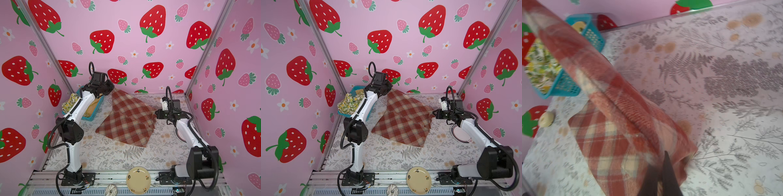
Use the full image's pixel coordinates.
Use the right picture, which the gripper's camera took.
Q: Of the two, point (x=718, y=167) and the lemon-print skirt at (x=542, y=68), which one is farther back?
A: lemon-print skirt at (x=542, y=68)
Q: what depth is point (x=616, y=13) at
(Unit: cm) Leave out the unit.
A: 49.1
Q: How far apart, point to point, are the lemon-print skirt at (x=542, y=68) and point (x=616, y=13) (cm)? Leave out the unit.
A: 42.5
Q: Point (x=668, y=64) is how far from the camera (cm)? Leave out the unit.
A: 33.2
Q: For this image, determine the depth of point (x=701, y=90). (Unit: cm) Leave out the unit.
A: 26.4
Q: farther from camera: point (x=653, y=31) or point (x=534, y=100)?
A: point (x=534, y=100)
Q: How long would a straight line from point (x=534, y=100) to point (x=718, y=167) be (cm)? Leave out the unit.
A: 87.4
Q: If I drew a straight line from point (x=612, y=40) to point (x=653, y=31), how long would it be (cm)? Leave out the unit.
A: 22.3
